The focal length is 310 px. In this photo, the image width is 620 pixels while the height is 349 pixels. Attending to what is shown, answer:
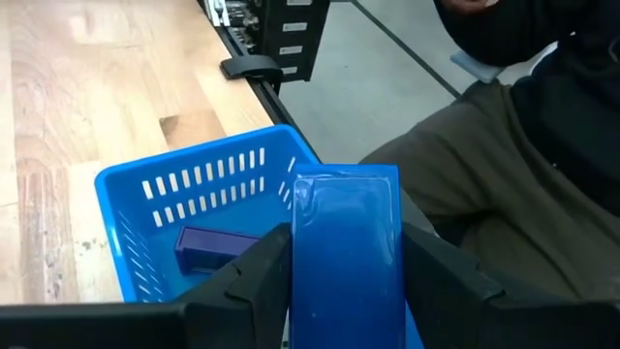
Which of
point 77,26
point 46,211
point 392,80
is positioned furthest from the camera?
point 392,80

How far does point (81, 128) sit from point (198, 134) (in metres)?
0.08

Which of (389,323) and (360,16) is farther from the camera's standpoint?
(360,16)

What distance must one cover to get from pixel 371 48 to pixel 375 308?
84.41 inches

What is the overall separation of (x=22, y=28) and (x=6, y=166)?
17.1cm

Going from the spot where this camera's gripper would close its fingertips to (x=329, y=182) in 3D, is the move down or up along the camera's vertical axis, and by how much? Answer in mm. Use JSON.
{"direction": "up", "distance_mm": 18}

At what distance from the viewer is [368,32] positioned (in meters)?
2.15

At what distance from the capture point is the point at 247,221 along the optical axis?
21.4cm

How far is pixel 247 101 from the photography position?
0.29 metres

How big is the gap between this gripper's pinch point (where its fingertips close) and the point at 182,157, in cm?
10.6

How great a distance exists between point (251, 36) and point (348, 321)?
52.7cm

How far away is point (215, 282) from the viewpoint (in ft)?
0.22

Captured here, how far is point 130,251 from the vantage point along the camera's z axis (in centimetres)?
14.2

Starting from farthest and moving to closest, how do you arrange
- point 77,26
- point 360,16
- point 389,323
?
point 360,16 > point 77,26 > point 389,323

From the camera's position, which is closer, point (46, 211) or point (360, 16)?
point (46, 211)

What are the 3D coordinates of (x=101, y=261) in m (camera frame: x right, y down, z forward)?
(-0.124, 0.049, 0.183)

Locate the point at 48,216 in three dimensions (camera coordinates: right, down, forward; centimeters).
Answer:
(-16.3, 2.4, 19.2)

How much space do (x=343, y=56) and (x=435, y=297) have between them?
1.96m

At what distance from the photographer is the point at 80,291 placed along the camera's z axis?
171mm

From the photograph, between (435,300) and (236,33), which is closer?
(435,300)

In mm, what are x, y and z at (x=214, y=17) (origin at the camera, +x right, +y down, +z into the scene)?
(-114, -187, 364)

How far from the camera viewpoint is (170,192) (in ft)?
0.59

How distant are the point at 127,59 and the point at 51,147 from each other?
0.12 meters

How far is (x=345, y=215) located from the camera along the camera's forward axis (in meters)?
0.09

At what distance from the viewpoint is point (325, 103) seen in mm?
1571

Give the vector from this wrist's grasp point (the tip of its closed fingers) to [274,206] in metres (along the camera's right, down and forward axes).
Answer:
(-0.037, 0.001, 0.113)

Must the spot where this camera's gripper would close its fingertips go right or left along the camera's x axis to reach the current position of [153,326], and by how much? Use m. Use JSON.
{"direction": "left", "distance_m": 0.028}
